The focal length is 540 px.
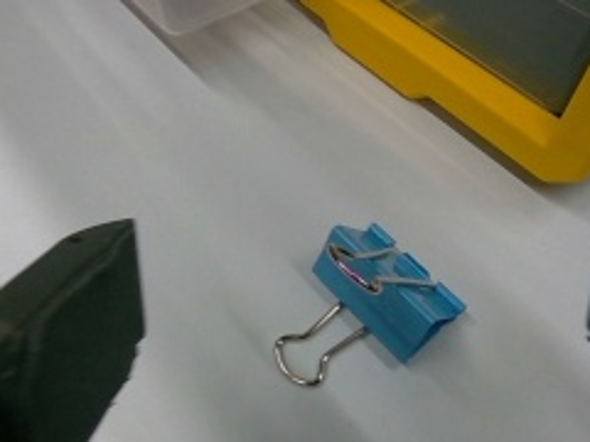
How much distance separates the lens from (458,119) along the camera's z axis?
0.206 metres

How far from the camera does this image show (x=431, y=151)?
0.210 m

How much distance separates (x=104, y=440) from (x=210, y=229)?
7.3 centimetres

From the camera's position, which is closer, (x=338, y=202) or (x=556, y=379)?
(x=556, y=379)

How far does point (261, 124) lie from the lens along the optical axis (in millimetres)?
219

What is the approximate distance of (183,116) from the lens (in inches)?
8.69

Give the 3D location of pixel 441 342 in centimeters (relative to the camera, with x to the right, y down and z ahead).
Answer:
(4.5, 3.7, 16.3)

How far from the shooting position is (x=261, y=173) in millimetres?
203

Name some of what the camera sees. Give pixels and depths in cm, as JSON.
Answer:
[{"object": "clip", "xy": [387, 290], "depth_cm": 15.5}]

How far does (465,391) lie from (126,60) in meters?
0.196

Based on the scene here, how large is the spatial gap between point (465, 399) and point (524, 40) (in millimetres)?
121

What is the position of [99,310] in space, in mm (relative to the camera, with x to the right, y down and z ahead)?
(-28, 13, 79)

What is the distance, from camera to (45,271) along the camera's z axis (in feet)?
0.248

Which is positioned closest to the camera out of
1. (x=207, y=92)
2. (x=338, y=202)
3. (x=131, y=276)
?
(x=131, y=276)

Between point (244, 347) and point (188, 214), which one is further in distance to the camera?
point (188, 214)

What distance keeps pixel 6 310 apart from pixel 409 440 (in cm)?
11.5

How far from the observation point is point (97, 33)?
0.833 ft

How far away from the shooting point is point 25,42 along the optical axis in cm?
24.9
